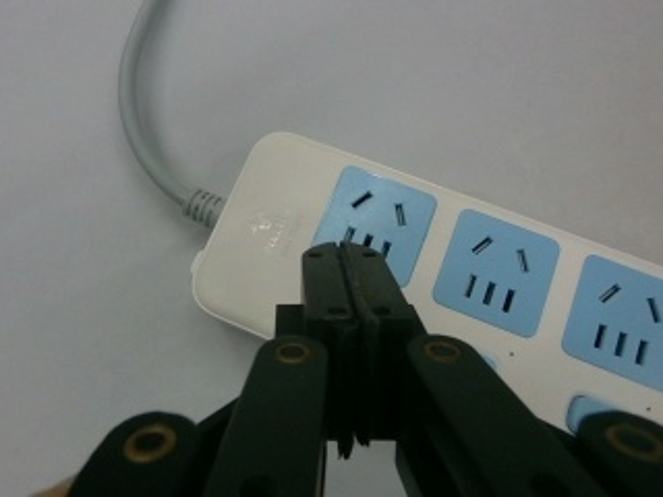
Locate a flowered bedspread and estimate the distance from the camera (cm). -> Not in the image.
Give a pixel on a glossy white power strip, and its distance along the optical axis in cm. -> [485, 280], 14.9 cm
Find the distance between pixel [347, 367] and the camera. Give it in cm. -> ~7.8 cm.
